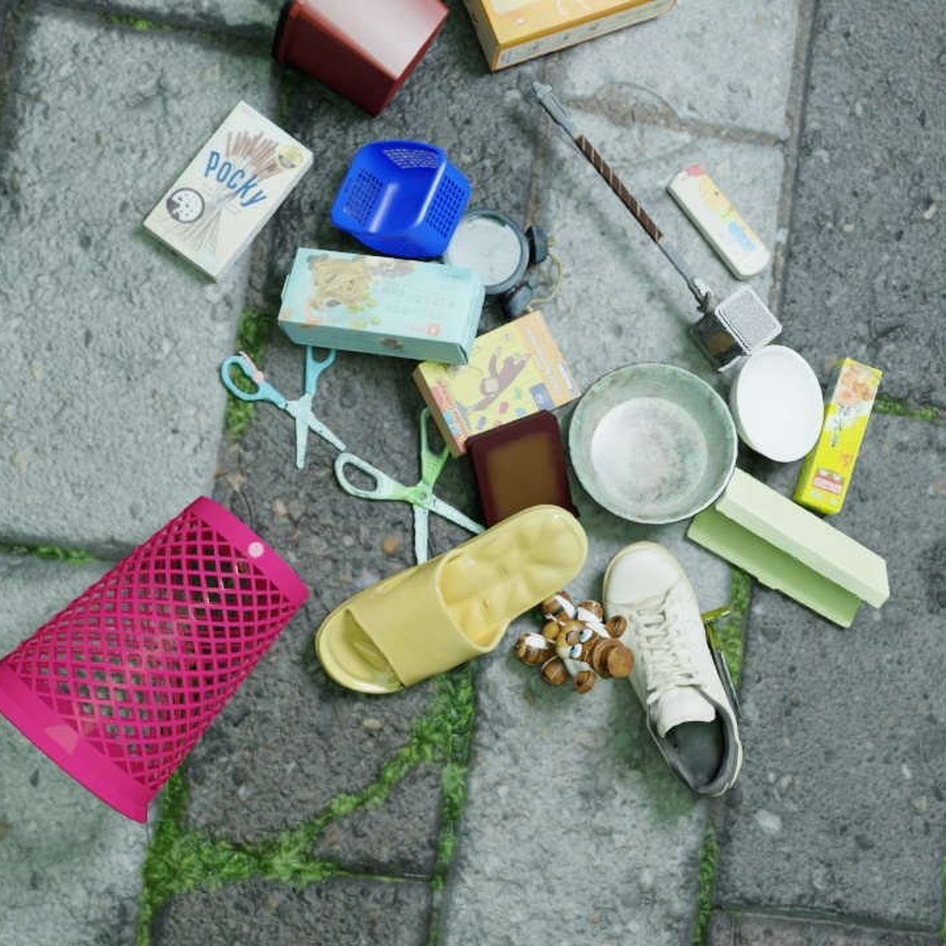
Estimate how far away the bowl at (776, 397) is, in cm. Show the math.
Edges: (776, 344), (776, 461)
Actual size ≈ 11.2 cm
Size in pixels = 461 − 344 = 117 px
Focal length ≈ 1210 px
Distance = focal length × actual size ÷ size in pixels = 1210 × 11.2 ÷ 117 = 115.8 cm
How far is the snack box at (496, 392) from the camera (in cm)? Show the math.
Edges: (432, 414), (561, 352)
Actual size ≈ 13.3 cm
Size in pixels = √((561 − 432)² + (414 − 352)²) = 143 px
Distance = focal length × actual size ÷ size in pixels = 1210 × 13.3 ÷ 143 = 112.5 cm
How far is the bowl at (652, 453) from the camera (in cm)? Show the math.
Edges: (568, 443), (738, 443)
Actual size ≈ 15.9 cm
Size in pixels = 738 − 568 = 170 px
Distance = focal length × actual size ÷ size in pixels = 1210 × 15.9 ÷ 170 = 113.2 cm
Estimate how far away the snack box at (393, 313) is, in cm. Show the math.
Edges: (282, 293), (480, 318)
Actual size ≈ 17.9 cm
Size in pixels = √((480 − 282)² + (318 − 293)²) = 200 px
Distance = focal length × actual size ÷ size in pixels = 1210 × 17.9 ÷ 200 = 108.3 cm
